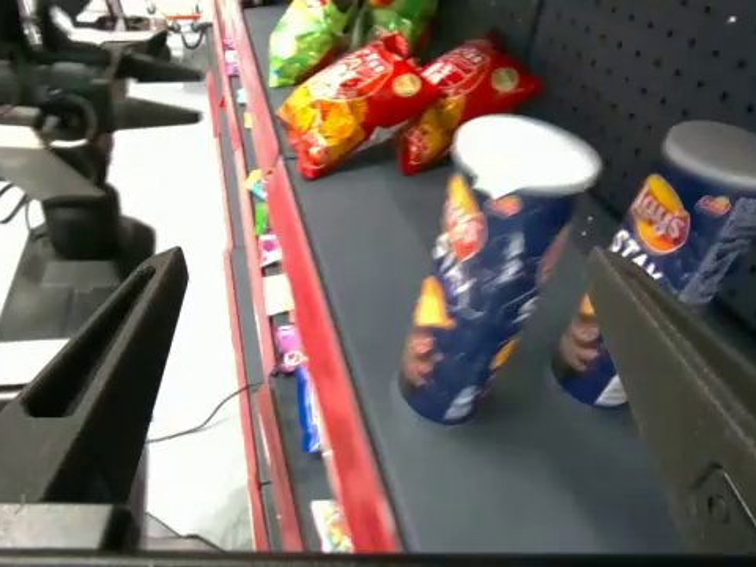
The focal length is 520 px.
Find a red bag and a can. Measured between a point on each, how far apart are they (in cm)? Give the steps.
Red bag: at (487, 84), depth ≈ 63.4 cm
Can: at (528, 166), depth ≈ 24.0 cm
Gap in the image plane ≈ 21.2 cm
Depth gap = 63.4 - 24.0 = 39.4 cm
Distance = √(gap in the image plane² + depth gap²) = √(21.2² + 39.4²) = 44.7 cm
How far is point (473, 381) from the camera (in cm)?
32.6
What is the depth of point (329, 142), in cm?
60.6
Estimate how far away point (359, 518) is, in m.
0.335
